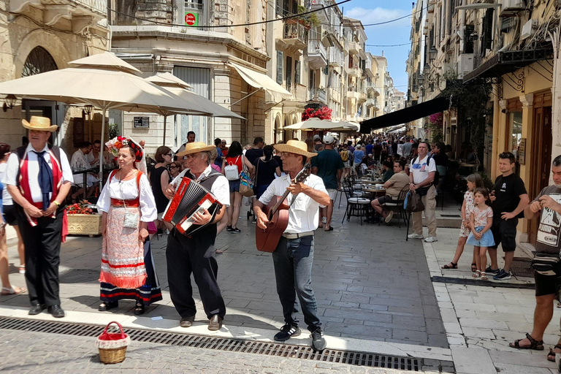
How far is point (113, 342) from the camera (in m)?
4.629
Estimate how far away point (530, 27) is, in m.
9.188
